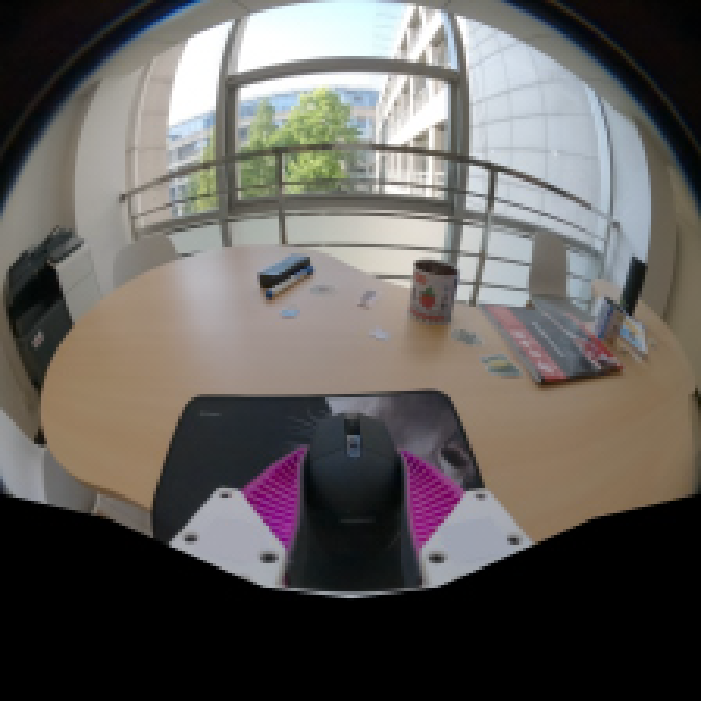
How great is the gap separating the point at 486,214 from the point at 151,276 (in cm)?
178.2

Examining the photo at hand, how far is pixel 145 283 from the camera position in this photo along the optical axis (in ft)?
1.97

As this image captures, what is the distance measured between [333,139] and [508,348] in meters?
1.58

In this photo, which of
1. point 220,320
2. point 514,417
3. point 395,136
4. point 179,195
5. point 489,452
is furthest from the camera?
point 179,195

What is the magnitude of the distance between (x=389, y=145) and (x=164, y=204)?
63.15 inches

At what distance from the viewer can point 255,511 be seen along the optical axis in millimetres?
84

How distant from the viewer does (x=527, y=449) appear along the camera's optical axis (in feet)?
0.76

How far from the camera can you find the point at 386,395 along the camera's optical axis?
29.5cm

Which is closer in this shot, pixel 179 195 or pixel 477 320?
pixel 477 320

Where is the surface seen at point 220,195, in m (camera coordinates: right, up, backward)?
(-0.867, 1.025, -1.457)

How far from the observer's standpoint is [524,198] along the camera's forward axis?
1360 millimetres

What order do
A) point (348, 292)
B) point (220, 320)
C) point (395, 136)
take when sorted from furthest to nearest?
point (395, 136) > point (348, 292) > point (220, 320)

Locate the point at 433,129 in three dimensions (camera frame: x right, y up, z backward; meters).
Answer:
(0.509, 1.358, -1.211)

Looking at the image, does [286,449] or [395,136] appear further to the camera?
[395,136]

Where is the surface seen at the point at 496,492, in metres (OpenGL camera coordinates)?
(0.132, -0.131, -0.198)

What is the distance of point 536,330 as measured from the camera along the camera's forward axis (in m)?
0.41

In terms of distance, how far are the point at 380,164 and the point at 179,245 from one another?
1.54 meters

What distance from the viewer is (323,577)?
145 mm

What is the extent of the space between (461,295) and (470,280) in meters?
0.14

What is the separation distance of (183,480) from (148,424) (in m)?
0.10

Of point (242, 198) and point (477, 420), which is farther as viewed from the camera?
point (242, 198)

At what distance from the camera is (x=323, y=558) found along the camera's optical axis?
15.8cm

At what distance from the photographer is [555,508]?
16.9 cm
